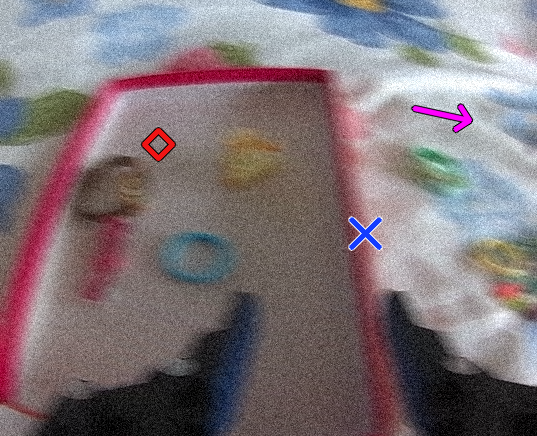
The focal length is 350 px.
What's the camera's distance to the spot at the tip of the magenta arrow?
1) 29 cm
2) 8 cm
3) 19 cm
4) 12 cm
1
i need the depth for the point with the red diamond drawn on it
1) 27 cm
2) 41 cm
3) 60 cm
1
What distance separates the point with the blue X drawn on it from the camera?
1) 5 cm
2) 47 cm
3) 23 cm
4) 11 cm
3
